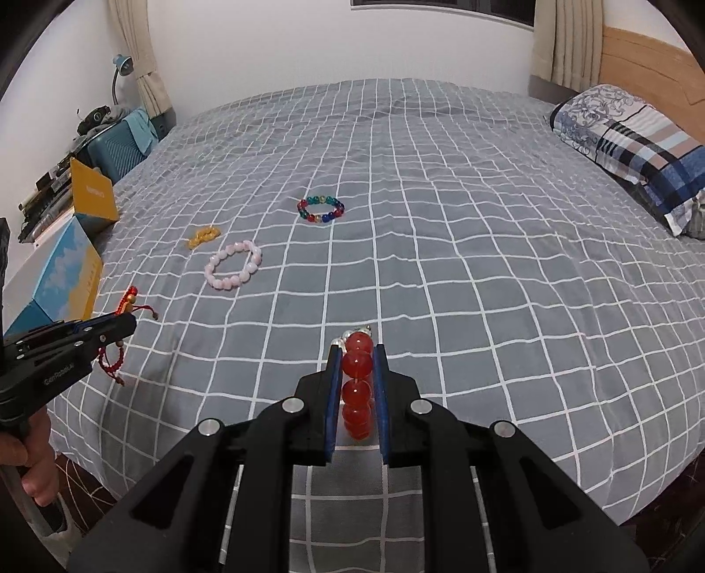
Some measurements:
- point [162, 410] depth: 178mm
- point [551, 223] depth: 303mm
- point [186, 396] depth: 190mm
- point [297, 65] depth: 848mm
